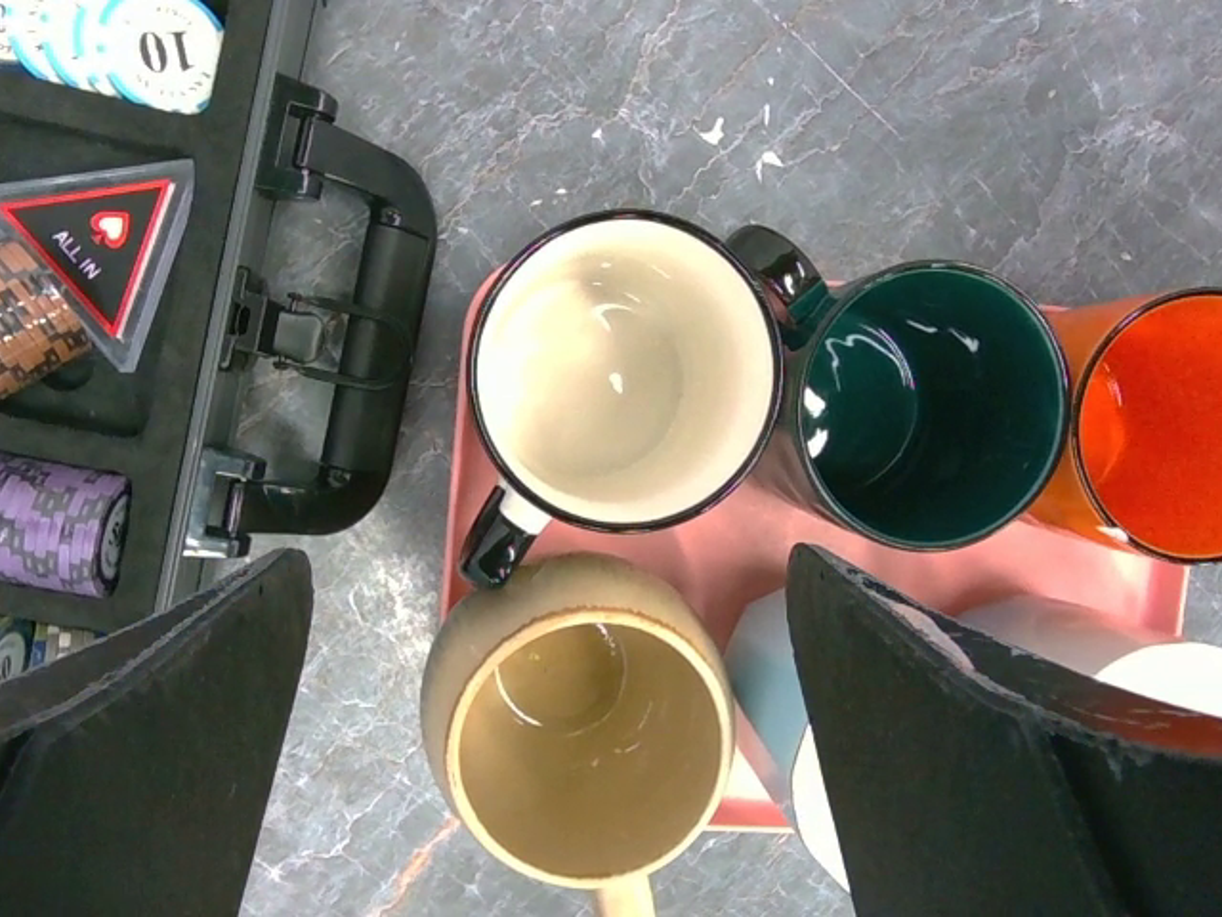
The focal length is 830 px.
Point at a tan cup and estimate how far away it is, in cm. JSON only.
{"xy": [573, 702], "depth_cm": 31.7}
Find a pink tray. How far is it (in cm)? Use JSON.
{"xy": [718, 554], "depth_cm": 33.3}
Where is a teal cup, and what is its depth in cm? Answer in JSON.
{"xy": [915, 444], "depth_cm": 32.1}
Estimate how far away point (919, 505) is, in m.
0.289
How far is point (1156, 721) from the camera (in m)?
0.074
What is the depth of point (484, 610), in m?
0.251
